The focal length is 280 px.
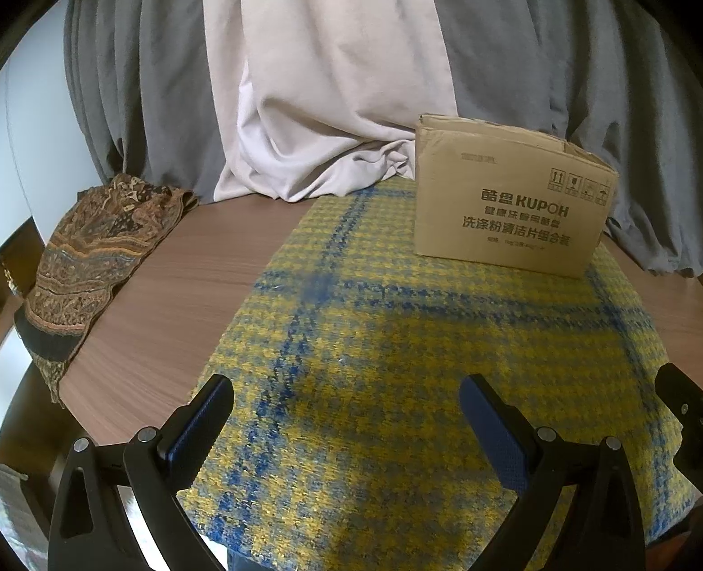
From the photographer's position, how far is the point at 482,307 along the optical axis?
0.25 meters

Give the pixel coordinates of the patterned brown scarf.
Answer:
[83,262]

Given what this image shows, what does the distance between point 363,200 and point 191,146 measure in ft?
1.49

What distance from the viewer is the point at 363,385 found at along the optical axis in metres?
0.20

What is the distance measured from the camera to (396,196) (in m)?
0.46

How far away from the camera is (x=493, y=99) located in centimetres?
37.3

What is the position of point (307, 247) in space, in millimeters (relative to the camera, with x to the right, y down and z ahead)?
(-56, -48, 355)

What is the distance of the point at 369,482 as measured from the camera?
149 mm

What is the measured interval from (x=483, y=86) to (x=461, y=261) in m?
0.36

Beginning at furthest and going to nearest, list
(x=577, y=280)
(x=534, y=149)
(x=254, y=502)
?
(x=577, y=280) → (x=534, y=149) → (x=254, y=502)

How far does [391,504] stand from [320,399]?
0.10 meters

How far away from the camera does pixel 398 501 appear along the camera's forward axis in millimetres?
136

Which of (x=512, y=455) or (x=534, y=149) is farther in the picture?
(x=534, y=149)

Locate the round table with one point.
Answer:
(161,297)

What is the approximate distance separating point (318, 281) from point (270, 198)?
0.974ft

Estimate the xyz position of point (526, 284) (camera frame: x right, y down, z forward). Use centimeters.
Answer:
(19.7, -0.3, 27.0)

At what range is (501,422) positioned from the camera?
0.07 meters

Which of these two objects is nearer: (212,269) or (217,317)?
(217,317)

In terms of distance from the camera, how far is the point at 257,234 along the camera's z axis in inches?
16.04

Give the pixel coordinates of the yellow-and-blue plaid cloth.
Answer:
(394, 352)
